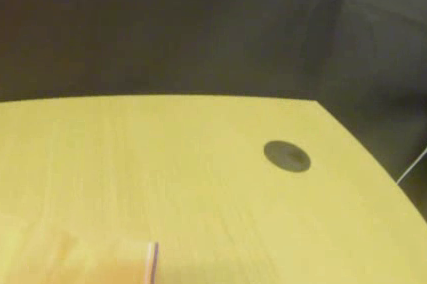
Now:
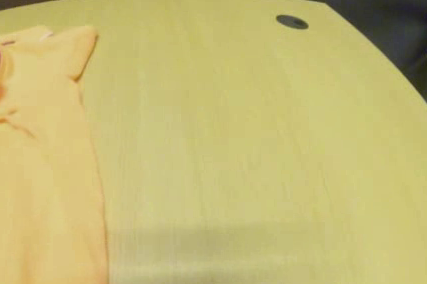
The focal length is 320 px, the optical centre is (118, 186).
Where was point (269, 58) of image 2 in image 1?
[269, 268]
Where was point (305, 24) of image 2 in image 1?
[306, 159]
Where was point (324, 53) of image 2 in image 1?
[348, 226]
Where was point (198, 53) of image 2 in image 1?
[140, 272]
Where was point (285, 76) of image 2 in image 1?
out of view
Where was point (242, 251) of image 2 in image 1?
out of view
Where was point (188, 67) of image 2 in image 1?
out of view
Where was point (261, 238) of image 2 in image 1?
out of view
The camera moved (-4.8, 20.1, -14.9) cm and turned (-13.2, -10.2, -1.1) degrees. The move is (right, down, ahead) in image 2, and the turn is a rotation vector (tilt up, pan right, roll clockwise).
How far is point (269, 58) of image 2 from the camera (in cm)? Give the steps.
In image 1: (269, 268)
Lens distortion: too large to triangulate
Depth by eye ≈ 33.4 cm
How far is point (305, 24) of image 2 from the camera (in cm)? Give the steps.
In image 1: (306, 159)
Lens distortion: too large to triangulate
Depth by eye ≈ 39.2 cm
